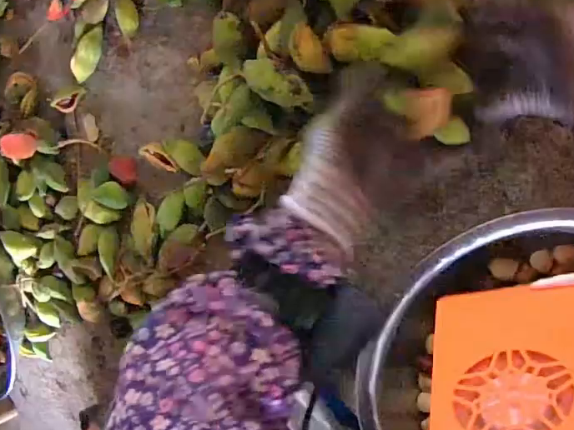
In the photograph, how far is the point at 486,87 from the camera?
1.157 ft

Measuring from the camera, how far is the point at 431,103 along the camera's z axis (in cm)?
34.5

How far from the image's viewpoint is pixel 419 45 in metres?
0.346

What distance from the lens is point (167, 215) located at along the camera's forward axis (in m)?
0.550

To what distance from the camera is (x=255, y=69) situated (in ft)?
1.424

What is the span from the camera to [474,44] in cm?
35.6

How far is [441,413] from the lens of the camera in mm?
204

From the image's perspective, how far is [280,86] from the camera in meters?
0.426

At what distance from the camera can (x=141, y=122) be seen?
551 mm
